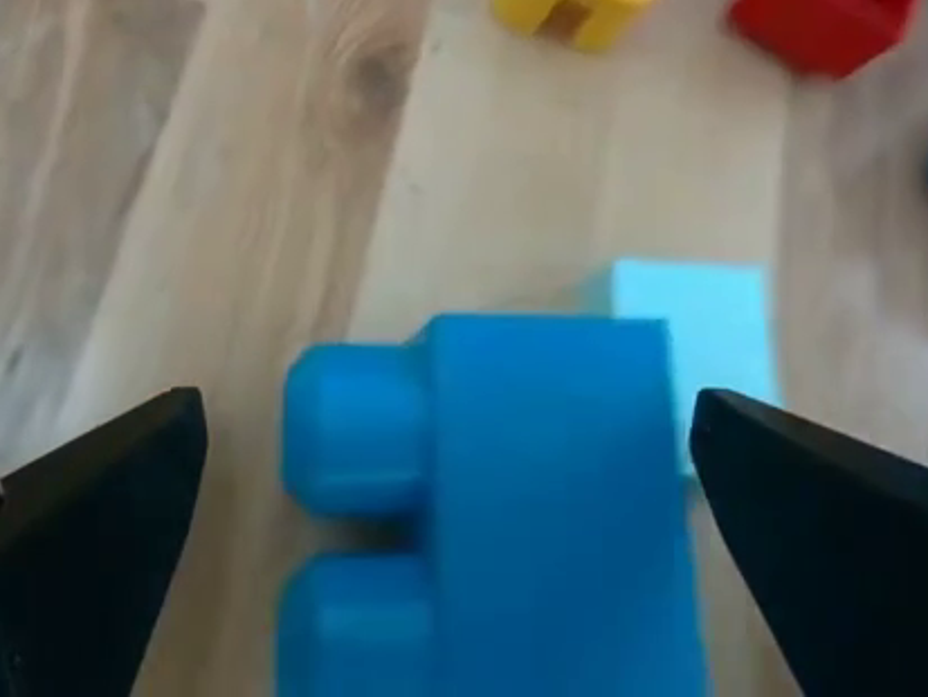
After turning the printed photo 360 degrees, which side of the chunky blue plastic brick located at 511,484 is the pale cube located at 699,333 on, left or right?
Right
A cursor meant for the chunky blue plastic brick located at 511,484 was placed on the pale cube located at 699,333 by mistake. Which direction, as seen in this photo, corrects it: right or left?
Left
